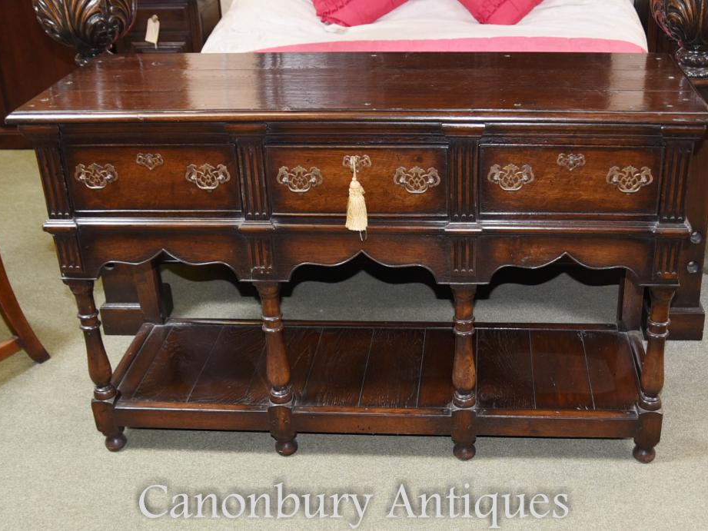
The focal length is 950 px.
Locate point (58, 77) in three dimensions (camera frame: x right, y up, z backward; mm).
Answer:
(-1480, 944, -4740)

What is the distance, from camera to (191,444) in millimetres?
2545

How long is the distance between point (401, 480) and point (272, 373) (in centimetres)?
42

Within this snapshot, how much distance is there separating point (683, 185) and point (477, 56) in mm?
709

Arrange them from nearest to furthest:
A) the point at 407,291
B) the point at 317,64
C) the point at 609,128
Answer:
the point at 609,128
the point at 317,64
the point at 407,291

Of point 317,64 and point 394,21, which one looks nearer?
point 317,64

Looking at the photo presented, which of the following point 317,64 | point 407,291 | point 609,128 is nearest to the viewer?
point 609,128

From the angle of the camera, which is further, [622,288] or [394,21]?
[394,21]

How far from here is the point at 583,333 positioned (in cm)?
269

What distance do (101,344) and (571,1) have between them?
245 centimetres

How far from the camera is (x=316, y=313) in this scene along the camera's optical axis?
3.19 meters

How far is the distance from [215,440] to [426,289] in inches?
41.1

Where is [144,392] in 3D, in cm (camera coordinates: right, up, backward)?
(-56, -34, -253)

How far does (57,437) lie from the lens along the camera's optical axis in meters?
2.60

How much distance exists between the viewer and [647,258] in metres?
2.12

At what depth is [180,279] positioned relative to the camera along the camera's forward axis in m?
3.44

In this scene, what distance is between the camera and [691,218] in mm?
2811

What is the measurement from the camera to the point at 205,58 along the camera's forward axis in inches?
100

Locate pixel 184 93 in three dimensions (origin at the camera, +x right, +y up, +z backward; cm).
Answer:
(-40, 40, -222)

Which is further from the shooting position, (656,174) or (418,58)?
(418,58)

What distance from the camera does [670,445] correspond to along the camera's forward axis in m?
2.46

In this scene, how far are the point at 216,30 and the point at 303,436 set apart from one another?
6.44ft

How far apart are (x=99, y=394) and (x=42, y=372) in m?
0.53
